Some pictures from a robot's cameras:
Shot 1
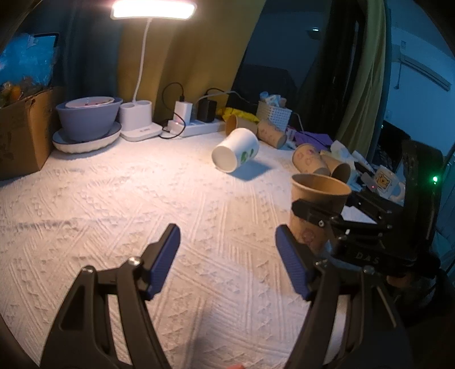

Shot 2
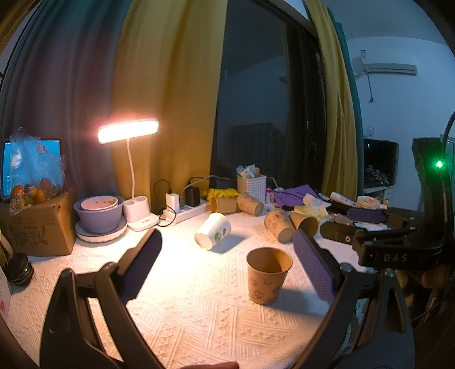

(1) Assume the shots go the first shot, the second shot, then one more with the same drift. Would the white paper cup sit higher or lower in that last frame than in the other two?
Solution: lower
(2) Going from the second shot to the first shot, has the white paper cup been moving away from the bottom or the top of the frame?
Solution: the bottom
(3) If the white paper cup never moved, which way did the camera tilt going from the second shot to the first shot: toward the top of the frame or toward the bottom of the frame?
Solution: toward the bottom of the frame
